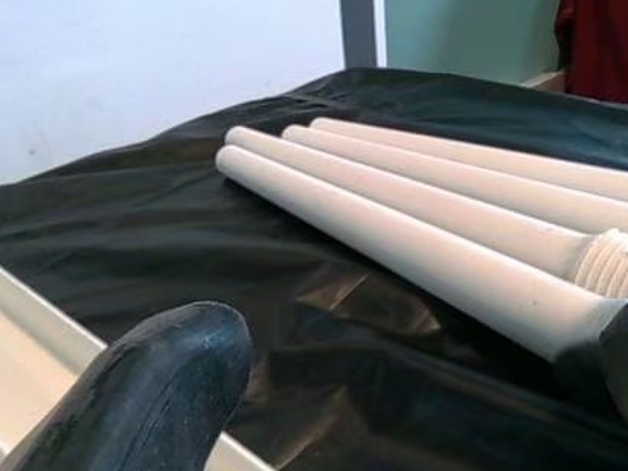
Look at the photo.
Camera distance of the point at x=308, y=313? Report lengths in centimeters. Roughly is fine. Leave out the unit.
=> 30
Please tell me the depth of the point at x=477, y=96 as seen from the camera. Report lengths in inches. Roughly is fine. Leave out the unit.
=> 24
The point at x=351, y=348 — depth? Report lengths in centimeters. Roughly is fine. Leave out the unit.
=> 27
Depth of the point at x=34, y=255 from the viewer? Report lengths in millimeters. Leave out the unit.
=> 417
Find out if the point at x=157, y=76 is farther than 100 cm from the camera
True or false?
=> false
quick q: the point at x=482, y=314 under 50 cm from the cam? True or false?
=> true
